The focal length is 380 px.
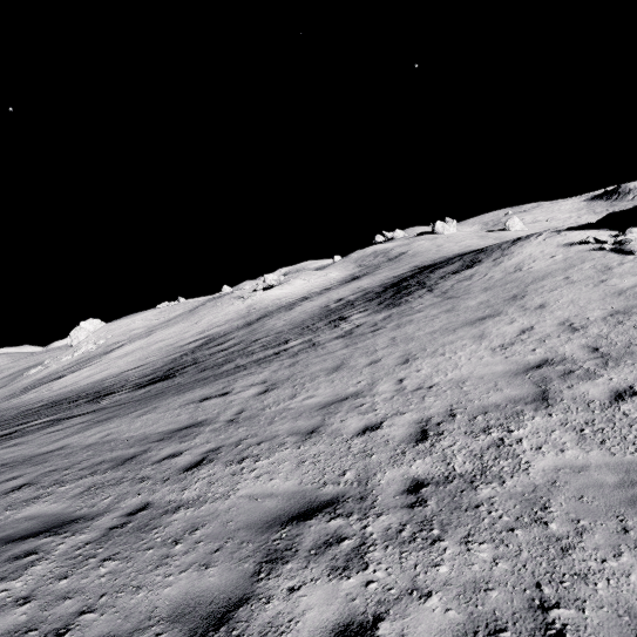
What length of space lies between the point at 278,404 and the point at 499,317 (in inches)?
283

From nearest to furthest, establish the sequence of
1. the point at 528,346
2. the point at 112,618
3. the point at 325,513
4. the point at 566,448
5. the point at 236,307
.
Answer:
the point at 112,618 < the point at 325,513 < the point at 566,448 < the point at 528,346 < the point at 236,307

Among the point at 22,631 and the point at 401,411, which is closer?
the point at 22,631

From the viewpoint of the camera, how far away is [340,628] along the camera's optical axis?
2.85m

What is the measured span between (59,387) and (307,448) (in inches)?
1294

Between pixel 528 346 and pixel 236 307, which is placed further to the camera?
pixel 236 307

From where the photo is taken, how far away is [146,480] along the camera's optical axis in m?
6.61

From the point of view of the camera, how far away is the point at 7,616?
3.63m

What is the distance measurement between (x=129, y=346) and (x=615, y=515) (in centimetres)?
4370

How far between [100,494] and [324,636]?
535cm

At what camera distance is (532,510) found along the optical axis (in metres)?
3.86

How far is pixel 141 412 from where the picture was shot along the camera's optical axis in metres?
12.0

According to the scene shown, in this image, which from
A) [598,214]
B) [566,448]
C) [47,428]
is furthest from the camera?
[598,214]

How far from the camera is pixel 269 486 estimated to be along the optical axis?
5.51 m

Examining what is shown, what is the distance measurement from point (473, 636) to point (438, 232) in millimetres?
75124

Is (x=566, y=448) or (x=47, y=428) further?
(x=47, y=428)

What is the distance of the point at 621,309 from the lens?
32.0 ft

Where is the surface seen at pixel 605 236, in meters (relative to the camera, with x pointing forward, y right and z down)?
(17.24, 13.04, -3.67)

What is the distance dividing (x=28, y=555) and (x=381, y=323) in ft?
42.5

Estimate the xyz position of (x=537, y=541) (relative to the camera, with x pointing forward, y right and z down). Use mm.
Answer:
(3406, 2069, 2109)

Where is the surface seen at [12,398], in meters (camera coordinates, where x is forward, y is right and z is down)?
(33.94, -27.92, 7.36)

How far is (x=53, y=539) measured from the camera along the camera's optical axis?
16.5ft

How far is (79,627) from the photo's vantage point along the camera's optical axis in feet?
10.8
